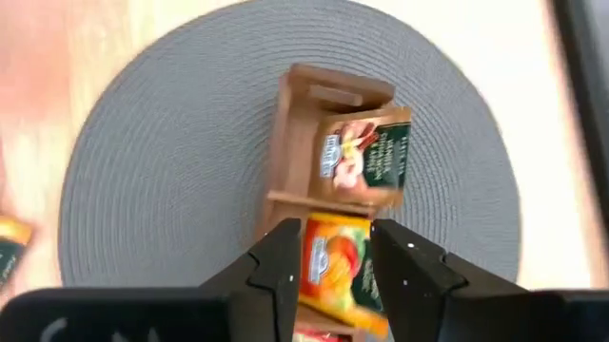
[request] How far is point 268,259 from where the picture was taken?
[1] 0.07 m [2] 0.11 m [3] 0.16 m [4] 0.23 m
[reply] [1]
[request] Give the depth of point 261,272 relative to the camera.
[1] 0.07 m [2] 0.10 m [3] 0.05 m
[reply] [1]
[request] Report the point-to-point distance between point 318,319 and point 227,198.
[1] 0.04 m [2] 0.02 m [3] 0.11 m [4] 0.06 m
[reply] [3]
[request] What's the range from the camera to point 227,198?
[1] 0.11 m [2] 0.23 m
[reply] [2]
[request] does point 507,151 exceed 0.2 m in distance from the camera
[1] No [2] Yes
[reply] [2]
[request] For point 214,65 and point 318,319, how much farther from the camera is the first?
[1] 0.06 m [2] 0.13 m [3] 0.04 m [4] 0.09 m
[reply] [1]
